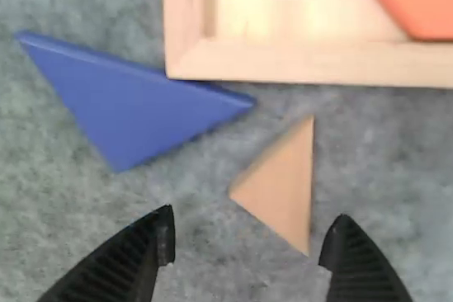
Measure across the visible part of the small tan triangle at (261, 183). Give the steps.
Real size ≈ 2.6 cm
Endpoints: (233, 182), (312, 185)
Size in pixels = sqrt((312 - 233)^2 + (185 - 182)^2) = 79 px
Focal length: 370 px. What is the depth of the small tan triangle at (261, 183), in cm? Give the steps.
Distance = focal length * real size / size in pixels = 370 * 2.6 / 79 = 12.2 cm
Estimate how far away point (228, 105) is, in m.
0.108
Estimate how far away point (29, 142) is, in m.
0.125
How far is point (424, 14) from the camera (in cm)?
9.4
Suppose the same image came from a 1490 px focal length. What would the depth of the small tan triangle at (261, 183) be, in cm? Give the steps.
Distance = focal length * real size / size in pixels = 1490 * 2.6 / 79 = 49.0 cm
